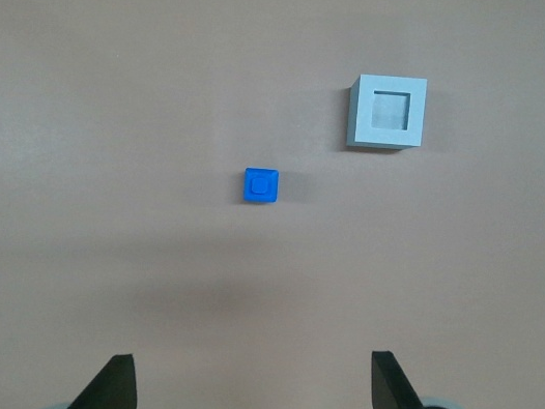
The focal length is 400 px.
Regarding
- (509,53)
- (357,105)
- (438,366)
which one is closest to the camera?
(357,105)

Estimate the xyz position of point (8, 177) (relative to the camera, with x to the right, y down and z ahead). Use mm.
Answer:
(-420, -43, 643)

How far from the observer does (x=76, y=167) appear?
2.095 feet

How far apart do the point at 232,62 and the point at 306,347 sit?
0.469m

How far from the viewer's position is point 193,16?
61.6 cm

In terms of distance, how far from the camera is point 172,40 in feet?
2.032

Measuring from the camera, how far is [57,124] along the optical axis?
63.5 cm

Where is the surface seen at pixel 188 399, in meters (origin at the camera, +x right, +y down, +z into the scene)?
(-0.141, 0.326, 0.660)

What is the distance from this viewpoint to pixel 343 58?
613mm

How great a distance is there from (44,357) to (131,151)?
374mm

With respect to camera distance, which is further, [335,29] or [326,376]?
[326,376]

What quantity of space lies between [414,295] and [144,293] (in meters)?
0.438

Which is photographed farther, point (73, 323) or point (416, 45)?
point (73, 323)

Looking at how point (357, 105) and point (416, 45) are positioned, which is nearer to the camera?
point (357, 105)

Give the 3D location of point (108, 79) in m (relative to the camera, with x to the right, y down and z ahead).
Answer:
(-0.255, -0.195, 0.627)

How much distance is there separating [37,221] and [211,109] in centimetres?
33.4

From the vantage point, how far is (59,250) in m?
0.649

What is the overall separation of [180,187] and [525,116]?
551 millimetres

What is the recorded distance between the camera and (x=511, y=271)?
2.061 ft

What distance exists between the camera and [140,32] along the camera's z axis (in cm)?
62.0

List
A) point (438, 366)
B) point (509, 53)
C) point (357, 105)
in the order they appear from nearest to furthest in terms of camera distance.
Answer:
point (357, 105) < point (509, 53) < point (438, 366)

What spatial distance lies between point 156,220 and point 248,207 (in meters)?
0.147

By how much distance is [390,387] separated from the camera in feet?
0.374
